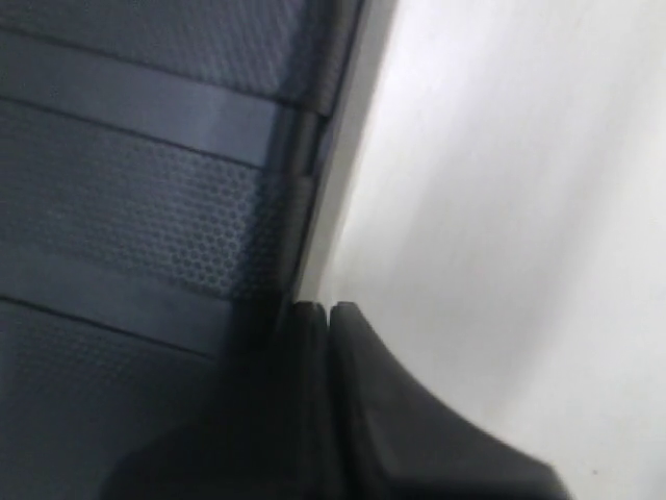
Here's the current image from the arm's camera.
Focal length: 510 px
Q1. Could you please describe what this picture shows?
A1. A dark gripper is seen close up at the bottom of the view, next to a dark, textured object with smooth bands across it, beside a plain white surface.

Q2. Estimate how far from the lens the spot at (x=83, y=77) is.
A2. 91 mm

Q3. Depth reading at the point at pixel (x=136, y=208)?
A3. 95 mm

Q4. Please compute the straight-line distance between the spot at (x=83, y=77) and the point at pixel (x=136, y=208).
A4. 25 mm

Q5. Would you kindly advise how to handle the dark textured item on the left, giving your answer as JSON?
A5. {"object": "dark textured item with smooth bands", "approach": "move in slowly along its edge", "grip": "close gently and check that the hold is secure before lifting", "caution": "avoid scraping the textured surface"}

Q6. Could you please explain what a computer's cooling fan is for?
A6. A cooling fan moves air through the computer to carry heat away from its parts.

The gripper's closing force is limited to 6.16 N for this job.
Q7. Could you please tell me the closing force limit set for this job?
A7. The closing force limit for this job is 6.16 N.

